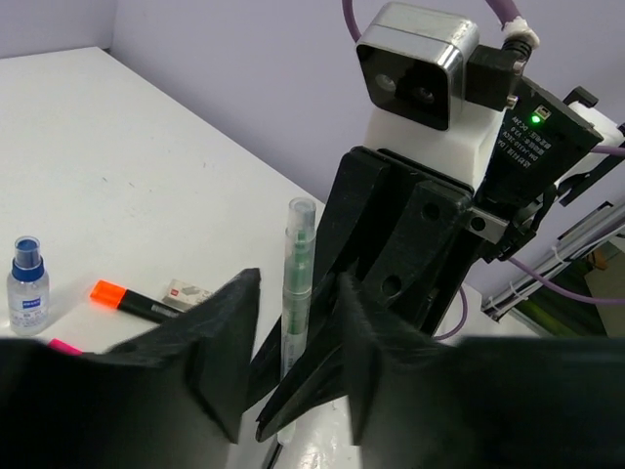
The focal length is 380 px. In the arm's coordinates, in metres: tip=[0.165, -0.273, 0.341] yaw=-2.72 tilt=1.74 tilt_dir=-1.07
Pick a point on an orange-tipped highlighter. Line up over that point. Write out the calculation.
Orange-tipped highlighter: pixel (111, 295)
Spot straight below the gripper: below the image
Error right in the image ≈ -0.103 m
Error up in the image ≈ 0.189 m
Image right, in the arm's axes = (cos(yaw), sin(yaw)) = (cos(-2.72), sin(-2.72)) = (-0.912, -0.409)
Image up, in the arm's axes = (-sin(yaw), cos(yaw)) = (0.409, -0.912)
Move = error right × image right + error up × image up = -0.103 × (-0.912, -0.409) + 0.189 × (0.409, -0.912) = (0.171, -0.130) m
New position = tip + move = (0.165, -0.273) + (0.171, -0.130) = (0.336, -0.403) m
Distance to move = √(0.171² + (-0.130)²) = 0.215 m
Lined up to begin with (within 0.02 m)? 0.215 ≥ 0.02, so no
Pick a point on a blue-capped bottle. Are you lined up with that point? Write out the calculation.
Blue-capped bottle: pixel (26, 282)
Spot straight below the gripper: below the image
Error right in the image ≈ -0.160 m
Error up in the image ≈ 0.124 m
Image right, in the arm's axes = (cos(yaw), sin(yaw)) = (cos(-2.72), sin(-2.72)) = (-0.912, -0.409)
Image up, in the arm's axes = (-sin(yaw), cos(yaw)) = (0.409, -0.912)
Move = error right × image right + error up × image up = -0.160 × (-0.912, -0.409) + 0.124 × (0.409, -0.912) = (0.197, -0.048) m
New position = tip + move = (0.165, -0.273) + (0.197, -0.048) = (0.362, -0.321) m
Distance to move = √(0.197² + (-0.048)²) = 0.203 m
Lined up (within 0.02 m)? 0.203 ≥ 0.02, so no
